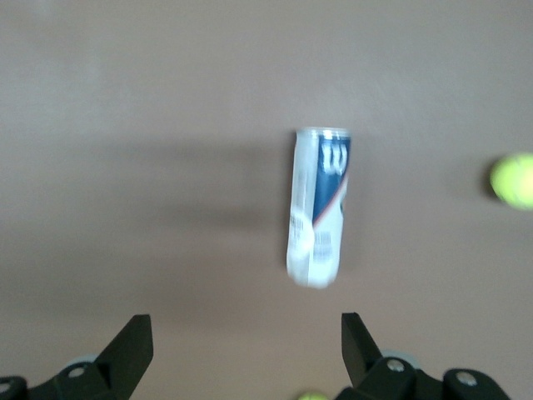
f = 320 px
the can at (322, 147) fingertip range (cm) = 27
required lateral move for the tennis ball at (511, 174) = right
fingertips to the tennis ball at (511, 174) along approach axis (cm) = 25
